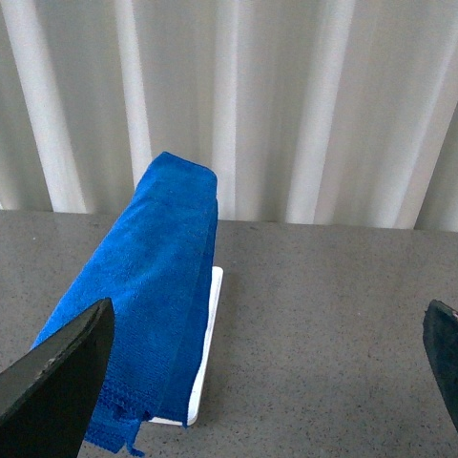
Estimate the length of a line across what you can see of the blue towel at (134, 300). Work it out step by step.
Real span ≈ 12.3 cm
Edges: (71, 285), (207, 318)
Apparent span = sqrt((207 - 71)^2 + (318 - 285)^2) = 140 px
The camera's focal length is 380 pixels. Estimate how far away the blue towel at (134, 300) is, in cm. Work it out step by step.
Distance from the camera = focal length * real span / apparent span = 380 * 12.3 / 140 = 33.4 cm
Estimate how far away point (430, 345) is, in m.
0.097
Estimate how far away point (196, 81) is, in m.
0.599
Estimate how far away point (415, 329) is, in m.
0.491
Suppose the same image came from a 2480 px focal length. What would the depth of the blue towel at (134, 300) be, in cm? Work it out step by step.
Distance from the camera = focal length * real span / apparent span = 2480 * 12.3 / 140 = 217.9 cm
